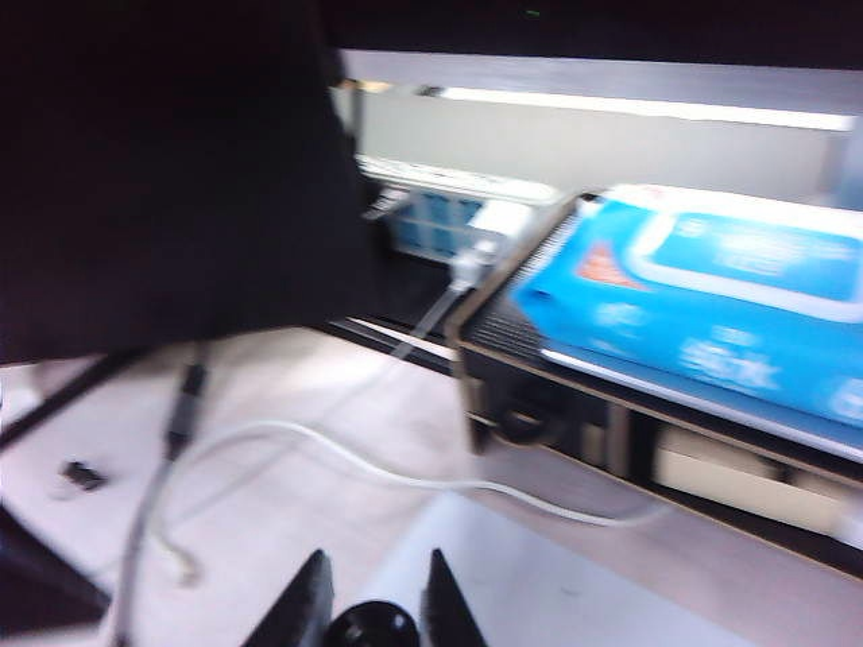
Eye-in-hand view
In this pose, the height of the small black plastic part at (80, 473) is 2 centimetres.
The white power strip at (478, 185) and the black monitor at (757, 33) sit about 34 centimetres from each other.
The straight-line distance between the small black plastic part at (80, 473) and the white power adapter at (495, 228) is 38 centimetres.
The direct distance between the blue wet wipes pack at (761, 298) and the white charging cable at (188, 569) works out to 37 centimetres.
